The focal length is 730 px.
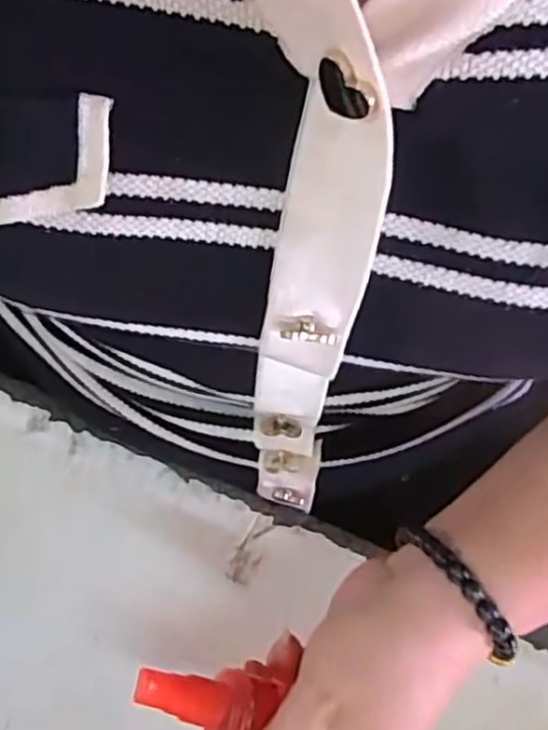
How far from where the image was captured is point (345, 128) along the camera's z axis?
18.7cm

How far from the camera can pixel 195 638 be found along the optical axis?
1.216ft

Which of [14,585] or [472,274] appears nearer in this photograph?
[472,274]

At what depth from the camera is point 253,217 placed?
212 mm

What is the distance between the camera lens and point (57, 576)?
380 mm

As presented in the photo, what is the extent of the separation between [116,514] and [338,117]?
0.27 meters

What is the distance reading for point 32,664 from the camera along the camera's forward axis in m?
0.36

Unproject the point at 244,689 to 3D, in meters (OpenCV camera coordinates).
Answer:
(-0.012, 0.129, 0.284)

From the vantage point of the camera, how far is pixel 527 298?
217 millimetres

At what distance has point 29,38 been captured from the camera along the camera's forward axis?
17.9 cm

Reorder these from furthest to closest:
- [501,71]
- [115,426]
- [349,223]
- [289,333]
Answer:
[115,426] → [289,333] → [349,223] → [501,71]

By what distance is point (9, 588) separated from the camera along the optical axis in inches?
14.78

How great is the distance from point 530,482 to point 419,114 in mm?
178

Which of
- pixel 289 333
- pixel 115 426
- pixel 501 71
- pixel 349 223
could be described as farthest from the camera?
pixel 115 426

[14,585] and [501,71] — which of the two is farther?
[14,585]

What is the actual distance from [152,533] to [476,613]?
184 mm

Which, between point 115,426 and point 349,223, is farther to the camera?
point 115,426

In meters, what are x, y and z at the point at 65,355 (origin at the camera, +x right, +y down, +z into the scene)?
(-0.104, -0.005, 0.352)

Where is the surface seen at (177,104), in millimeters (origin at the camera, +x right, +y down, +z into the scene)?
(-26, -68, 192)

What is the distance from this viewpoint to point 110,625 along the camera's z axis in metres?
0.37

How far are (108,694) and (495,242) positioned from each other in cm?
29.1

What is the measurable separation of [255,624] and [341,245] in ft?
0.78

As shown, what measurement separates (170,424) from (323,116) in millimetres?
192
